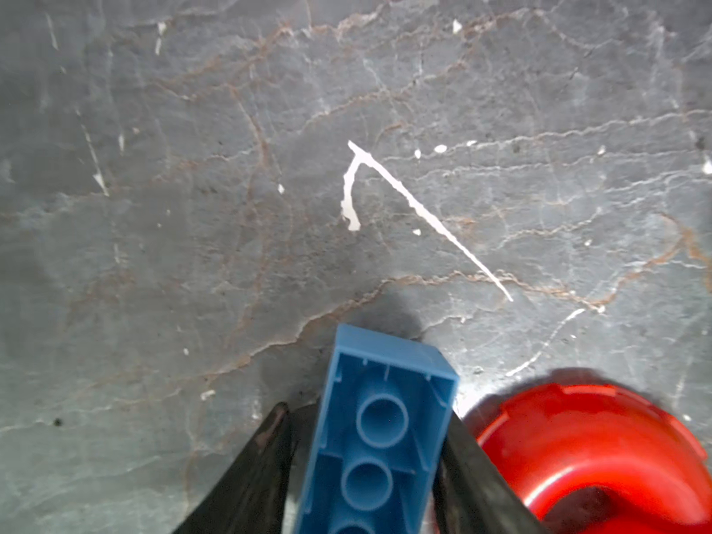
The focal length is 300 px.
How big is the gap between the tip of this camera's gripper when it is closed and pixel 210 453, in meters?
0.049

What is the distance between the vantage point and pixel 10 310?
0.094 metres

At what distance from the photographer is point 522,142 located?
3.63 inches

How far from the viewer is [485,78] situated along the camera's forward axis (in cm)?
9.0

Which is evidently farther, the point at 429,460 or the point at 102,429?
the point at 102,429

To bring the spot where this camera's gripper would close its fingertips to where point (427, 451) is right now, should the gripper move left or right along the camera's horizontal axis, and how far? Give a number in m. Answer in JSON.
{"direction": "right", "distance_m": 0.017}

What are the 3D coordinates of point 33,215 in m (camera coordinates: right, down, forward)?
(-0.097, -0.015, 0.091)

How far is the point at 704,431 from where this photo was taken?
0.104m

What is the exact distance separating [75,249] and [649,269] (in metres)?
0.183

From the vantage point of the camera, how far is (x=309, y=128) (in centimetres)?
9.0

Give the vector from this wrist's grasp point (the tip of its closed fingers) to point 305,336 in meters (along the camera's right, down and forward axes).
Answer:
(-0.017, -0.026, 0.001)

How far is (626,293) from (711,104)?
0.208ft

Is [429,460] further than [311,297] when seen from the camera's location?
No

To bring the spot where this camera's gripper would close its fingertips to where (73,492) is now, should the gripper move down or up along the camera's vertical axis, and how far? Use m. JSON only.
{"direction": "down", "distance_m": 0.021}

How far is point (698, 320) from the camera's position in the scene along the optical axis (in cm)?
10.0

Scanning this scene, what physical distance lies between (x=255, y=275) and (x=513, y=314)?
8.4 centimetres

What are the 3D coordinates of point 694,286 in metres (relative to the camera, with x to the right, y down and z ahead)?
(0.114, 0.006, 0.099)

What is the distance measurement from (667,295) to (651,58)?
0.237 ft

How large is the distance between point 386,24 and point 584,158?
7.4cm

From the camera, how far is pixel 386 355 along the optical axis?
7.7 centimetres

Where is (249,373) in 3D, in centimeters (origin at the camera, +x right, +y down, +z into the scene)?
(-3.4, 3.2, 9.8)

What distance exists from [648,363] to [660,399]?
13 mm

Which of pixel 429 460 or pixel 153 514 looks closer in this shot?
pixel 429 460

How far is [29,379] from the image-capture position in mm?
96

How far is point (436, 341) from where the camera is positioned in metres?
0.098
